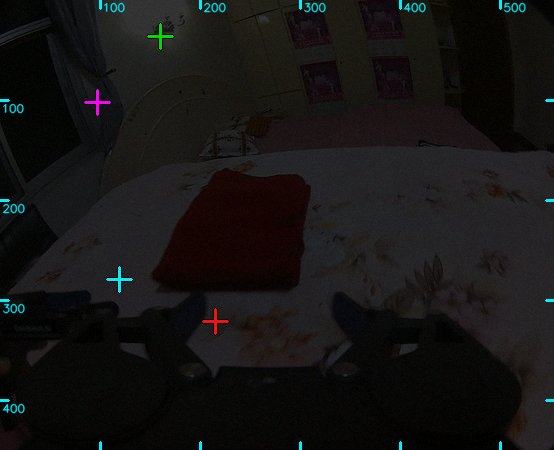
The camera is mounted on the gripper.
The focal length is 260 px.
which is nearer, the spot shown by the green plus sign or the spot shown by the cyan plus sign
spot shown by the cyan plus sign

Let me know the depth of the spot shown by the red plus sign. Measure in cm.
28.2

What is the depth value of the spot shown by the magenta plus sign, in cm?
107.4

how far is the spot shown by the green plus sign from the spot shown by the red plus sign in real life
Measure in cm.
208.1

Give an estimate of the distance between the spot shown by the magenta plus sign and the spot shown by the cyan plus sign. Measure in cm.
129.2

